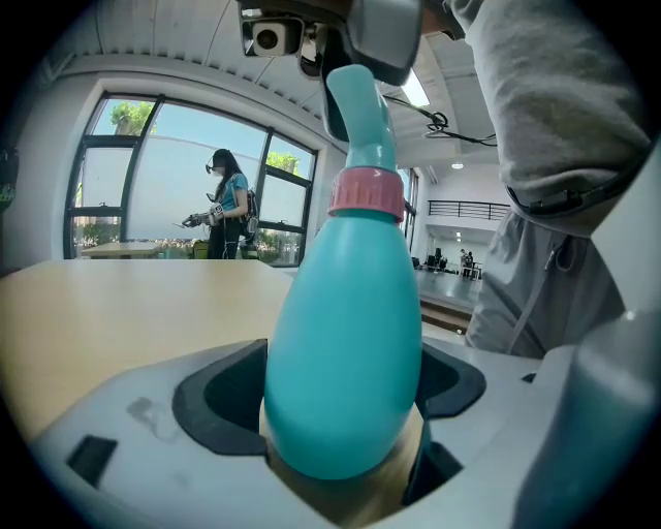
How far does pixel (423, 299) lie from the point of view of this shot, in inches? Approx. 89.2 inches
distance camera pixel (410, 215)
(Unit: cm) Approx. 620.2 centimeters
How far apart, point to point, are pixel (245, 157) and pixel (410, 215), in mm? Approx. 6411 millimeters
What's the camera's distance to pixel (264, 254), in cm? Approx. 230.5 centimeters
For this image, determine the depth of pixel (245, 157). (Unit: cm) Approx. 177.6 centimeters
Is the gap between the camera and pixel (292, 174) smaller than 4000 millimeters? Yes
